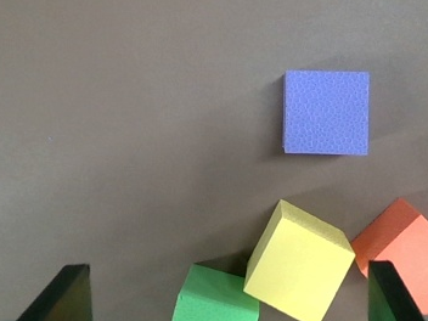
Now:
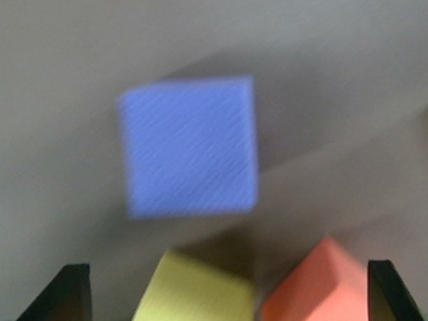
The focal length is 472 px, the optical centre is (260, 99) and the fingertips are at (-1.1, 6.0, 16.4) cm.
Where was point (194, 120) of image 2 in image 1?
[332, 93]
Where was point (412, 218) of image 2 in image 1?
out of view
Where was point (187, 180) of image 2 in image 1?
[323, 133]
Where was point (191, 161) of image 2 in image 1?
[327, 119]
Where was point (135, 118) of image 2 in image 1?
[292, 88]
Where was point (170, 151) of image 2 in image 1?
[315, 111]
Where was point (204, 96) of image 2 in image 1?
[341, 78]
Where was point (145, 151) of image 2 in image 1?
[298, 110]
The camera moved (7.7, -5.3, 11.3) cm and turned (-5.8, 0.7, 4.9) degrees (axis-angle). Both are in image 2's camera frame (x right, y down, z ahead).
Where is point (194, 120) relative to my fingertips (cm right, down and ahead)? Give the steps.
Same point in image 1: (332, 93)
Lens distortion: small
With the camera's turn undone = (332, 93) rotated by (5.8, -0.7, -4.9) degrees = (324, 39)
Disparity in x = 324 - 194 = 130 px
Pixels from centre = 324 - 260 = 64 px
Depth = (focal length * move right - pixels from centre * move ahead) / disparity = (472 * 7.7 - 64 * 11.3) / 130 = (3634.4 - 723.2) / 130 = 2911.2 / 130 = 22.4 cm
Right of the camera = (x - centre x) * depth / focal length = (194 - 260) * 22.4 / 472 = -3.1 cm
Down from the camera = (y - centre y) * depth / focal length = (120 - 99) * 22.4 / 472 = 1.0 cm
From the fingertips = (right, down, depth) - fingertips = (-3.1, 1.0, 22.4) - (-1.1, 6.0, 16.4) = (-2.0, -5.0, 6.0) cm
Between the fingers? no
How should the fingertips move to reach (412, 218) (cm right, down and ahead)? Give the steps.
Same point in image 1: out of view, so can't triangulate
Depth ≈ 28.8 cm
Right of the camera = (x - centre x) * depth / focal length = (412 - 260) * 28.8 / 472 = 9.3 cm
Down from the camera = (y - centre y) * depth / focal length = (218 - 99) * 28.8 / 472 = 7.3 cm
From the fingertips = (right, down, depth) - fingertips = (9.3, 7.3, 28.8) - (-1.1, 6.0, 16.4) = (10.4, 1.3, 12.4) cm
Between the fingers? no
